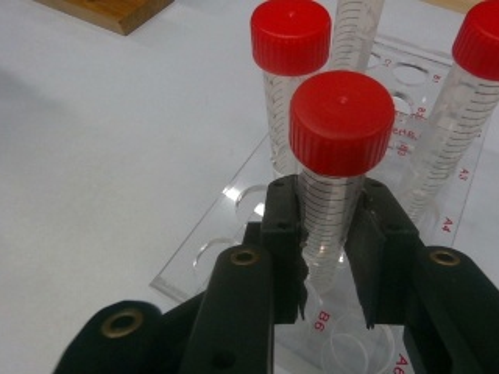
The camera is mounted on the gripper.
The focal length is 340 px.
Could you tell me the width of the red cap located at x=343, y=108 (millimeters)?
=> 16
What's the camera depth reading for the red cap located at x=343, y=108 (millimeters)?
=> 55
